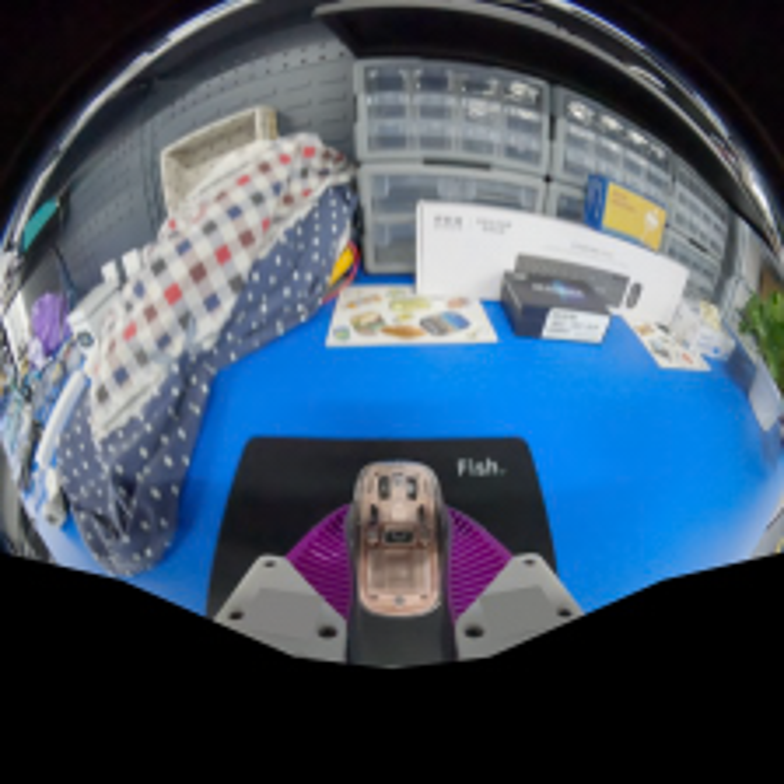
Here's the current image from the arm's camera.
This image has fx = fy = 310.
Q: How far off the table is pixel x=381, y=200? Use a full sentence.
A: Pixel x=381, y=200 is 14.0 centimeters above the table.
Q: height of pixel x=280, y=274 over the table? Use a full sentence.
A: Measured up from the table, pixel x=280, y=274 is at 8.5 centimeters.
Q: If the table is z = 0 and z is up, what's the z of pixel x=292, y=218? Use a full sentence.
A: Pixel x=292, y=218 is 14.2 centimeters above the table.
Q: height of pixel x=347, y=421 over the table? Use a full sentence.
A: Pixel x=347, y=421 is 0.0 centimeters above the table.
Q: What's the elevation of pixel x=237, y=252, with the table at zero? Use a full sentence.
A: Pixel x=237, y=252 is 13.0 centimeters above the table.
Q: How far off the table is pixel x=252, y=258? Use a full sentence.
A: Relative to the table, the height of pixel x=252, y=258 is 11.4 centimeters.
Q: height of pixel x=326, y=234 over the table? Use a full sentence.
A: Measured up from the table, pixel x=326, y=234 is at 11.0 centimeters.
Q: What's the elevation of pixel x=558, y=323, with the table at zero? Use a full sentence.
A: Relative to the table, the height of pixel x=558, y=323 is 2.9 centimeters.
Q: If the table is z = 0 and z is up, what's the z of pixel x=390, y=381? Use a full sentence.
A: Relative to the table, the height of pixel x=390, y=381 is 0.0 centimeters.
